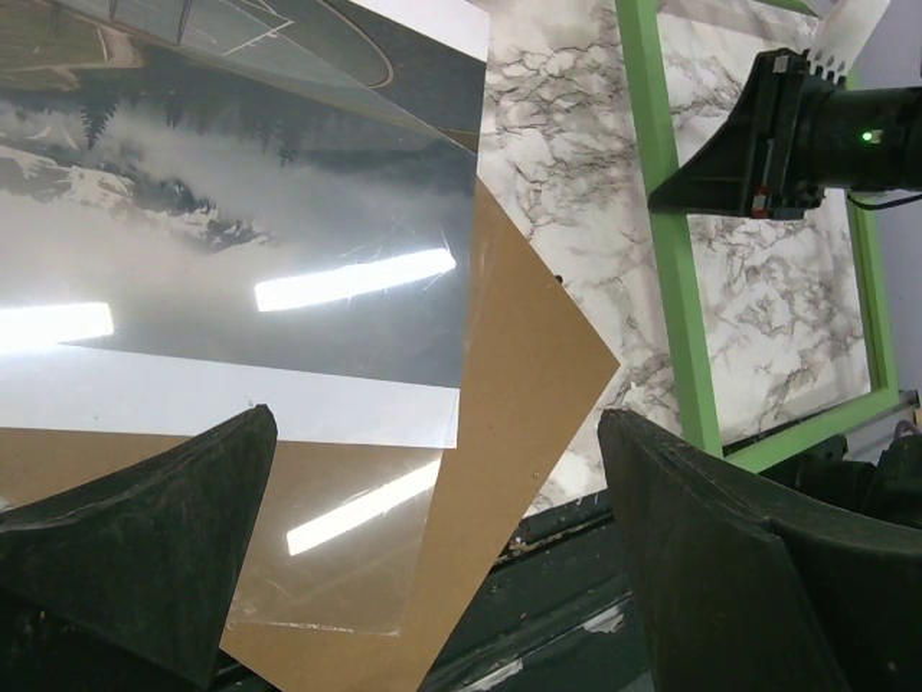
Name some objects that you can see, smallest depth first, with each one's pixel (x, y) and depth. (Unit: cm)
1. clear plastic sheet: [211, 211]; 28.7 cm
2. brown backing board: [535, 369]; 39.5 cm

